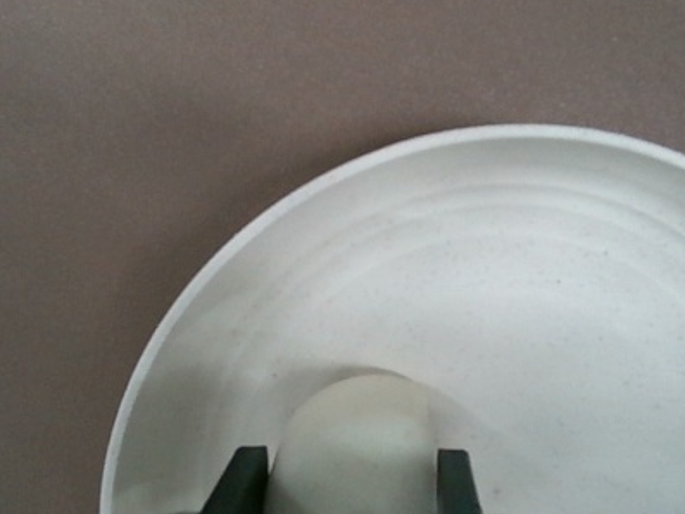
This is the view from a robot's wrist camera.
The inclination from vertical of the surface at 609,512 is 88°.
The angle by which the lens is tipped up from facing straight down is 8°.
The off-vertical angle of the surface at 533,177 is 54°.
